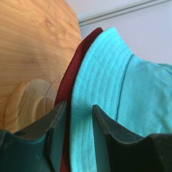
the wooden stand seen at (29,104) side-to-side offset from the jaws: left 7.6 centimetres
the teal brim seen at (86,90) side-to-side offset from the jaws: right 0.7 centimetres
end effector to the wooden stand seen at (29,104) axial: 4.7 centimetres
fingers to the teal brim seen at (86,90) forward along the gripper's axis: 1.9 centimetres
